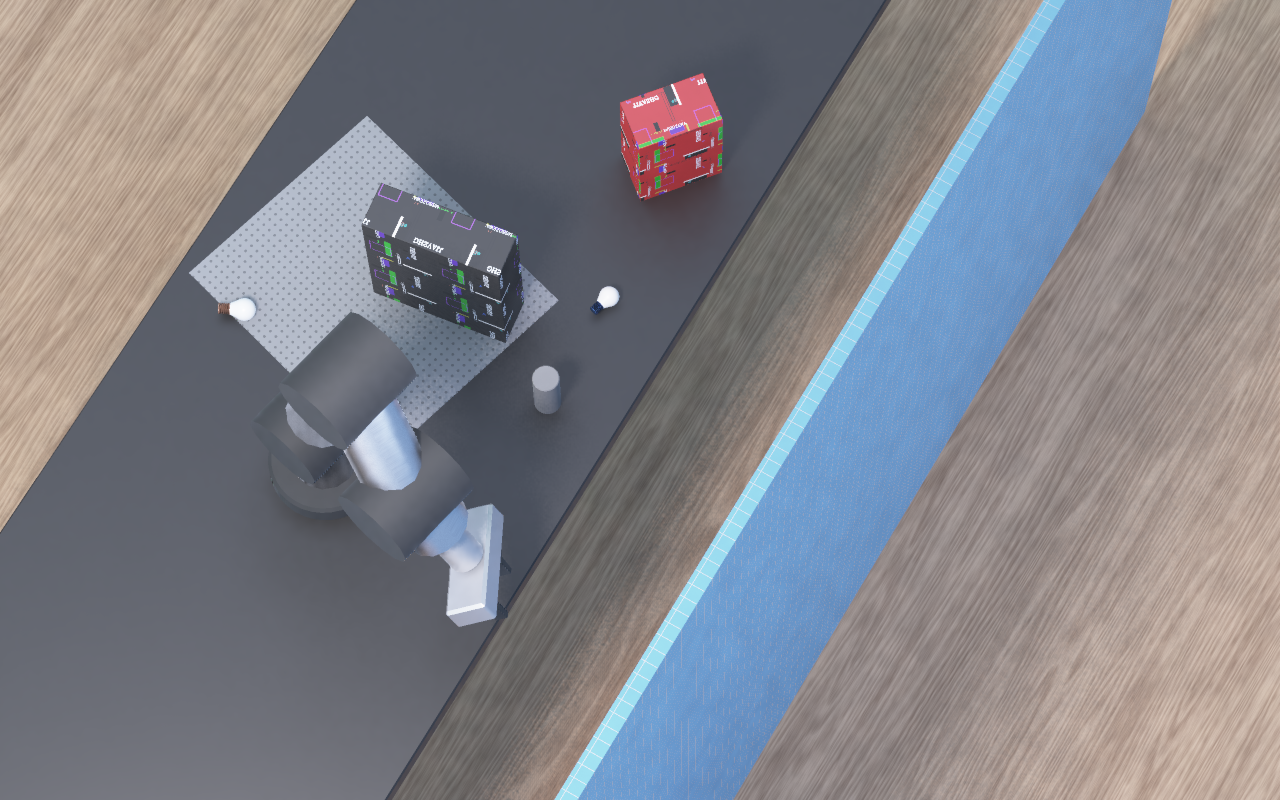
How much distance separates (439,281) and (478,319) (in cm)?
9.0

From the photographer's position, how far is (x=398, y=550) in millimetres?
4774

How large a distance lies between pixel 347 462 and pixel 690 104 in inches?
22.50

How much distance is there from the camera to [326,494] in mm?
5097

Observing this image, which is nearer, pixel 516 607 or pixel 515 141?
pixel 515 141

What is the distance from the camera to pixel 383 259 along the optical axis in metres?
5.095

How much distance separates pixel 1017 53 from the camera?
4777 millimetres

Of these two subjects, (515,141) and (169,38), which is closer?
(515,141)

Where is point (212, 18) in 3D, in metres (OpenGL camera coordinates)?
(-0.580, 0.518, -6.028)

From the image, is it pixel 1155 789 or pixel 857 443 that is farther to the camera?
pixel 1155 789

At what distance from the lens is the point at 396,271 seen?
511.5cm

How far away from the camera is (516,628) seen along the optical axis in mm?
5733

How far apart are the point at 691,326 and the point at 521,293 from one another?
0.729 metres

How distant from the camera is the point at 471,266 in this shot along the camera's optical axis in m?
4.998

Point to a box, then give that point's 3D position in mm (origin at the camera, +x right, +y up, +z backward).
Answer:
(671, 137), at (36, 302, -5108)

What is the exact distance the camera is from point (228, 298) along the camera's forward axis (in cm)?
521.7

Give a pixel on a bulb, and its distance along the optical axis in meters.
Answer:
(605, 299), 5.190 meters

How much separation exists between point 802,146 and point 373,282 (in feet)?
3.141

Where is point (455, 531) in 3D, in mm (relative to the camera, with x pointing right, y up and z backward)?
(-200, -143, -4823)
